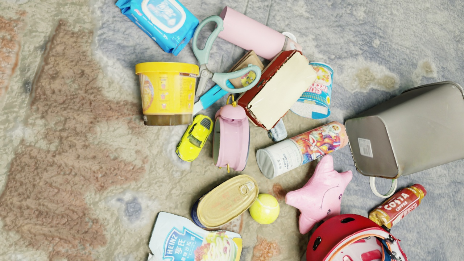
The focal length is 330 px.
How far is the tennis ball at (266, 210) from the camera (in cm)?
72.4
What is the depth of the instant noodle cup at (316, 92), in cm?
78.0
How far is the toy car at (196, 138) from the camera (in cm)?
69.3
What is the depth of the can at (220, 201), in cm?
68.9
